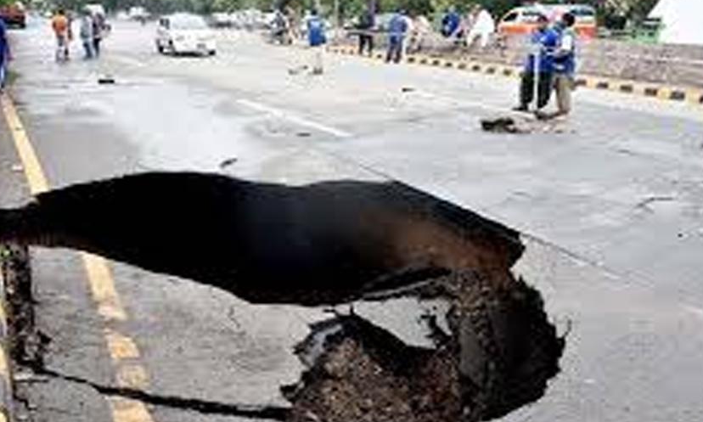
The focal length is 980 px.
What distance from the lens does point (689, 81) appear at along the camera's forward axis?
2173cm

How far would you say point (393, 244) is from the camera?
306 inches

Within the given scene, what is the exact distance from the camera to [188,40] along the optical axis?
1210 inches

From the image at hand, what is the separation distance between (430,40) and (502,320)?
28342mm

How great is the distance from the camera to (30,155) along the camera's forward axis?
34.1ft

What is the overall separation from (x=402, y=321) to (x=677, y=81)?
1811 centimetres

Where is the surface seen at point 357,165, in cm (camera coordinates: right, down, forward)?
(7, -48, 1030)

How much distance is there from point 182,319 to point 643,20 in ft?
127

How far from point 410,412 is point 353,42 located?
35.1 meters

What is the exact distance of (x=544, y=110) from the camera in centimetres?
1545

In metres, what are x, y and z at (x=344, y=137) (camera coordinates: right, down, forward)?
(-0.09, -0.90, 12.11)

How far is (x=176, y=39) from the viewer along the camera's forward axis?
101ft

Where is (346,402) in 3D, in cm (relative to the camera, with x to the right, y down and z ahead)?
(-2, 95, 488)

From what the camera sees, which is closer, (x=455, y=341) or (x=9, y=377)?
(x=9, y=377)

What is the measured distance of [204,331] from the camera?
5358 millimetres

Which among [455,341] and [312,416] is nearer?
[312,416]

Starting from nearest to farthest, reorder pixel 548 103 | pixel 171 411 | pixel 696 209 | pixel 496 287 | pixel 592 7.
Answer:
pixel 171 411 → pixel 496 287 → pixel 696 209 → pixel 548 103 → pixel 592 7

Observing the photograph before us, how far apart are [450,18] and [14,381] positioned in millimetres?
30515

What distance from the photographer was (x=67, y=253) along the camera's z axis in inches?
262

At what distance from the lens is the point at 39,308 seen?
557 centimetres

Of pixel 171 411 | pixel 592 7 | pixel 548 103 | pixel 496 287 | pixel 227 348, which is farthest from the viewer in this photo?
pixel 592 7

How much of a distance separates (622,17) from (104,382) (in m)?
40.7

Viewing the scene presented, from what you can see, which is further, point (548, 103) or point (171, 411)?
point (548, 103)
